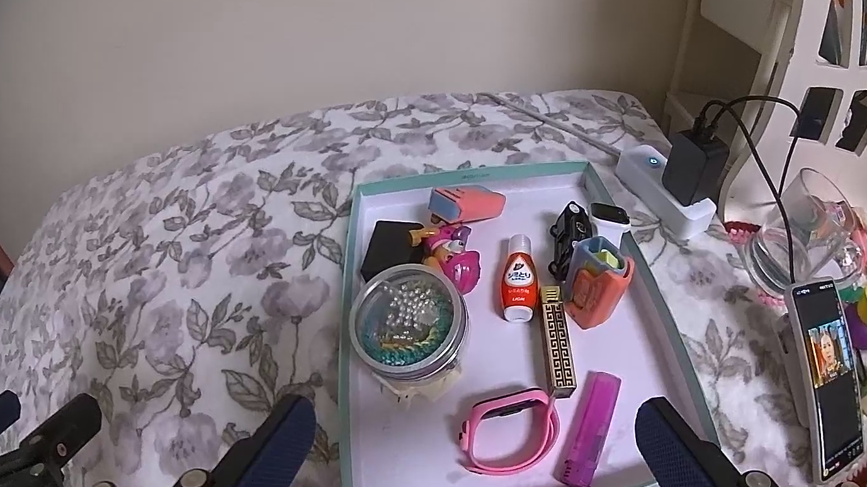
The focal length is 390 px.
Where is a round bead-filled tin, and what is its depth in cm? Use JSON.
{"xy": [409, 323], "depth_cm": 22.0}
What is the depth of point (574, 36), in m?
0.476
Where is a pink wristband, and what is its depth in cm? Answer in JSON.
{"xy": [509, 437], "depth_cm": 23.6}
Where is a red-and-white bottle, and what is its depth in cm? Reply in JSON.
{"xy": [518, 286], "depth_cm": 28.2}
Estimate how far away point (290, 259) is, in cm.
33.8
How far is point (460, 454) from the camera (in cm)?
23.0
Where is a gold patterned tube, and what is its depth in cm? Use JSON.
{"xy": [556, 341], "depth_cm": 25.5}
